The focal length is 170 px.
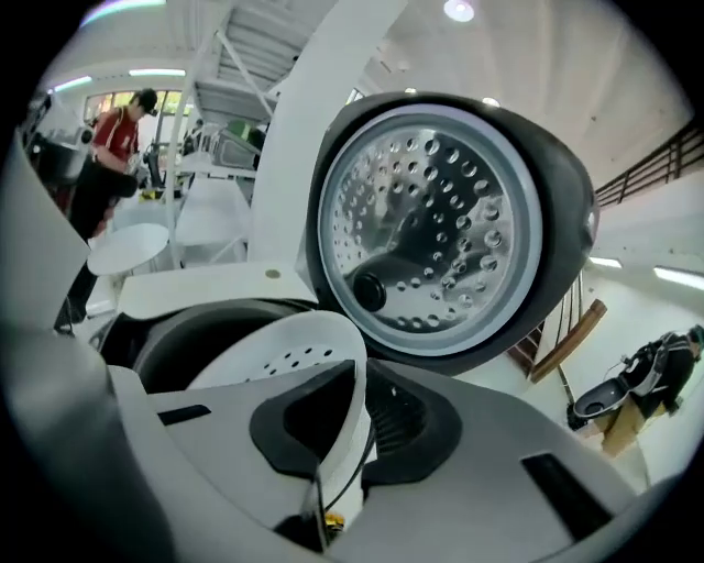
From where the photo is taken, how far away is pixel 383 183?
14.2 cm

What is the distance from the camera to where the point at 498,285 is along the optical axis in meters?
0.10

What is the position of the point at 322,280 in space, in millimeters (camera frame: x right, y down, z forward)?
(-53, 2, 232)

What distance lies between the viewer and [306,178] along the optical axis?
0.71 metres

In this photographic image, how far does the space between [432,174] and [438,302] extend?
10.6 centimetres

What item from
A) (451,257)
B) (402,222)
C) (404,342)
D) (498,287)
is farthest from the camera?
(404,342)

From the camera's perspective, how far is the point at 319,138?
614mm

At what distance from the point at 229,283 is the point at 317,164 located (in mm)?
483

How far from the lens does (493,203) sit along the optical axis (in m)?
0.09

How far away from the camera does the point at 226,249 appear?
0.87 metres

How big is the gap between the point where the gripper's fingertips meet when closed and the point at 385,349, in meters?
0.08

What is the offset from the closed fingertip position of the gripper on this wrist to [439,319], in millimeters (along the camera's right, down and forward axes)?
(78, -18, 31)

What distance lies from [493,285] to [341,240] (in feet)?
0.54

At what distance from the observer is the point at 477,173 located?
86mm

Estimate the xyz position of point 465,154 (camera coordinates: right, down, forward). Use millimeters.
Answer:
(73, -87, 87)

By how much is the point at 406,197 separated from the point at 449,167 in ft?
0.14

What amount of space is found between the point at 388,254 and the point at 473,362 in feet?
0.40

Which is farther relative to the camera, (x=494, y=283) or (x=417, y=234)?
(x=417, y=234)

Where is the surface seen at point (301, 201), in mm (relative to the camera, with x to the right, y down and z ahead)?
(-300, -404, 785)

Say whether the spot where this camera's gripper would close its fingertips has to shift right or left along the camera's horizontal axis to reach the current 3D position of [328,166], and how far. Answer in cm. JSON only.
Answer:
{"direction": "left", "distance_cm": 3.0}

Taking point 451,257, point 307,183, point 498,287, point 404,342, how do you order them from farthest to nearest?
1. point 307,183
2. point 404,342
3. point 451,257
4. point 498,287

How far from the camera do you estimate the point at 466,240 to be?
0.11 m

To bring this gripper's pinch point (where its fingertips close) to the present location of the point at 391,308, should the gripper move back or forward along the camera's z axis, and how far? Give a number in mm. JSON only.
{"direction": "forward", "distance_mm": 67}

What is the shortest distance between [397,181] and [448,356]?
0.527 ft

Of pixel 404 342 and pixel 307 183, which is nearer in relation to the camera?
pixel 404 342

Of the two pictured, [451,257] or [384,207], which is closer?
[451,257]

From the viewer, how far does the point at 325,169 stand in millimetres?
174
